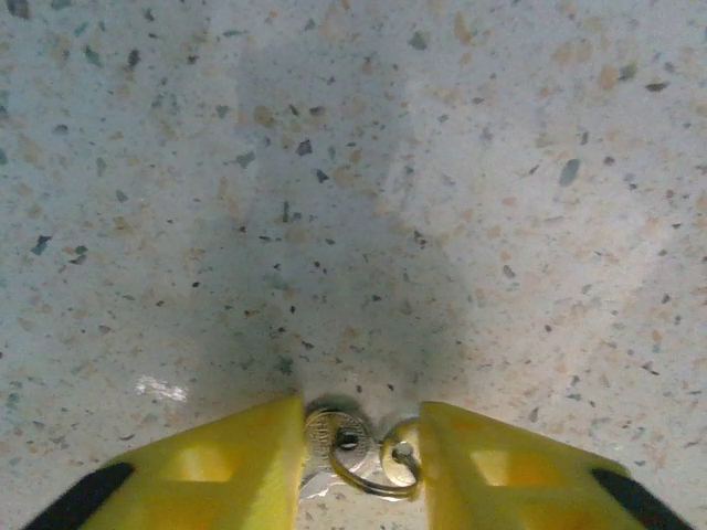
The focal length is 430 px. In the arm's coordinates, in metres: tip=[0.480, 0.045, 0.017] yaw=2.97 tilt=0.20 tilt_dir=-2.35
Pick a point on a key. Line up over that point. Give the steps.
Key: pixel (335, 433)
Where the gripper would land: (357, 413)
Offset right in the image ≈ -0.005 m
Offset up in the image ≈ -0.005 m
Image right, in the arm's axes = (cos(yaw), sin(yaw)) = (cos(2.97), sin(2.97)) = (-0.985, 0.171)
Image up, in the arm's axes = (-sin(yaw), cos(yaw)) = (-0.171, -0.985)
Move = offset right * image right + offset up * image up = -0.005 * (-0.985, 0.171) + (-0.005) * (-0.171, -0.985) = (0.006, 0.004) m
New position = tip + move = (0.480, 0.045) + (0.006, 0.004) = (0.486, 0.049) m
Length of the move = sqrt(0.006^2 + 0.004^2) = 0.007 m
Lined up before the move (within 0.02 m)? 0.007 < 0.02, so yes
